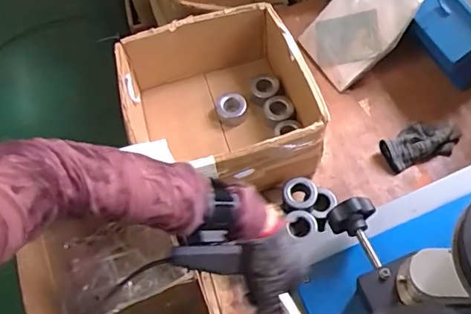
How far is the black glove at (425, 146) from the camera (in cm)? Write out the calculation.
Edges: (382, 157), (459, 130)
Real span ~ 16.2 cm
Span in pixels = sqrt((459 - 382)**2 + (157 - 130)**2) = 82 px
Focal length ~ 500 px
Distance = focal length * real span / span in pixels = 500 * 16.2 / 82 = 98.8 cm
